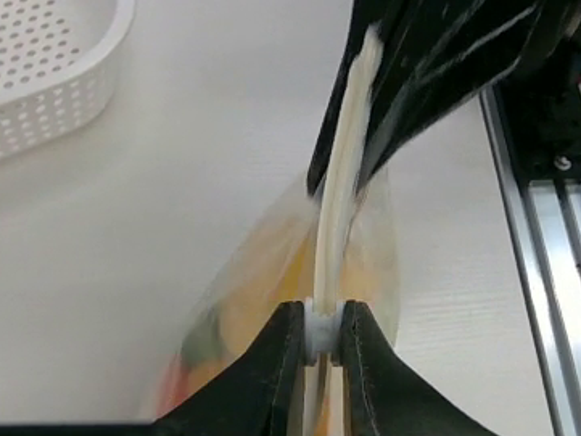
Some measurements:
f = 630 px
[request] Hey, which is nearer the camera, the strip @ x=340, y=182 or the spot at x=512, y=41?
[A] the strip @ x=340, y=182 [B] the spot at x=512, y=41
[reply] A
[request] Say which is more distant from the camera: the spot at x=87, y=177 or the spot at x=333, y=317.
[A] the spot at x=87, y=177 [B] the spot at x=333, y=317
[reply] A
[request] Is it the spot at x=522, y=42 or the spot at x=29, y=148 that's farther from the camera?
[A] the spot at x=522, y=42 [B] the spot at x=29, y=148
[reply] B
[request] What depth would a depth sensor at the camera report for the spot at x=496, y=235?
[A] 50.7 inches [B] 30.0 inches [C] 17.8 inches
[reply] C
